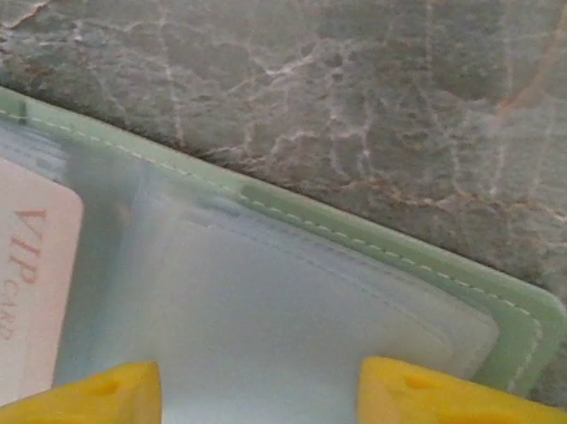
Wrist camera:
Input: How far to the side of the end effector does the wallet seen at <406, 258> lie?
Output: right 2.6 cm
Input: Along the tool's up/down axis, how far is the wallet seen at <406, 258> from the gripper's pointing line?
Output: up 2.3 cm
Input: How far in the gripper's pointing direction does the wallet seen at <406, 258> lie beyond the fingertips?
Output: 0.6 cm
